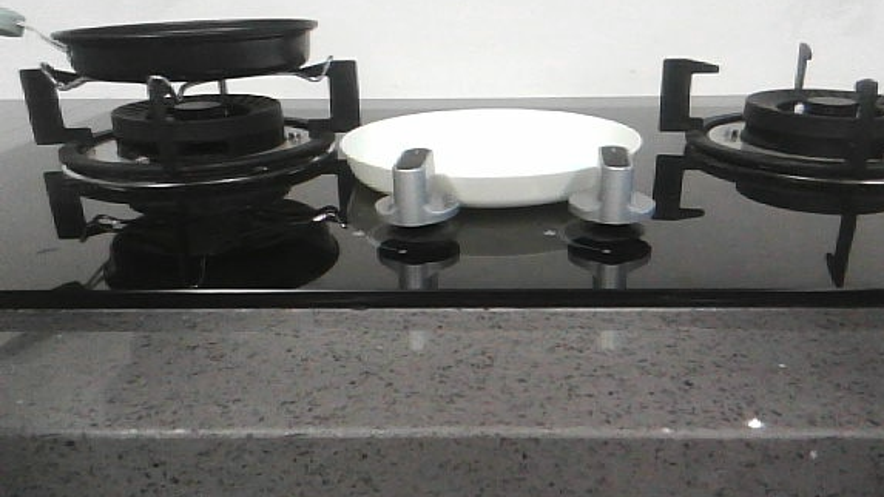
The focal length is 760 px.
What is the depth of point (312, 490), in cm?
24.0
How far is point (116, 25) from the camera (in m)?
0.768
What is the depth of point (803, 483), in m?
0.236
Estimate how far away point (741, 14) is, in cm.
75.6
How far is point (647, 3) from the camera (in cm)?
75.1
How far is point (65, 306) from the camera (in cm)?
31.5
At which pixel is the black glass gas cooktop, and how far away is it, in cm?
(739, 252), 84.4 cm
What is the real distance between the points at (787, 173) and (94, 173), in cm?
41.8
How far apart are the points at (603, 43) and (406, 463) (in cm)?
62.7
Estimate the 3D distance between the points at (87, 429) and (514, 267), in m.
0.647
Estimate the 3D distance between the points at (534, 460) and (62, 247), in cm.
80.9
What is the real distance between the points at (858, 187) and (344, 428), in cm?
34.9
